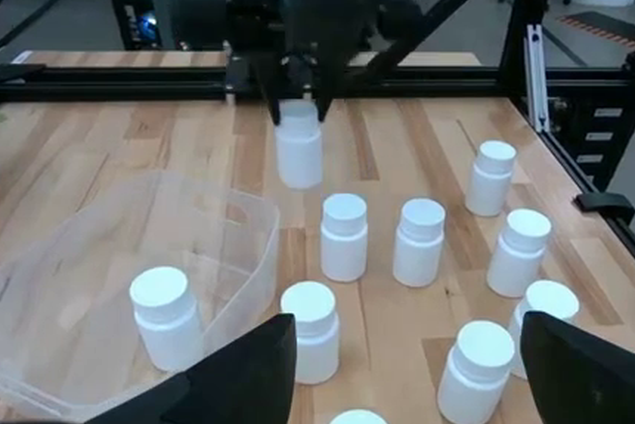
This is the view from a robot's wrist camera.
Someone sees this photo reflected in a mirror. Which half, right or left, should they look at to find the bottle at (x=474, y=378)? left
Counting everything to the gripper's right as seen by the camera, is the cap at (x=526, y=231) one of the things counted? yes
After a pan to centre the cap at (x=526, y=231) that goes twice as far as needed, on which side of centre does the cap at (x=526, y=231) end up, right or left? left
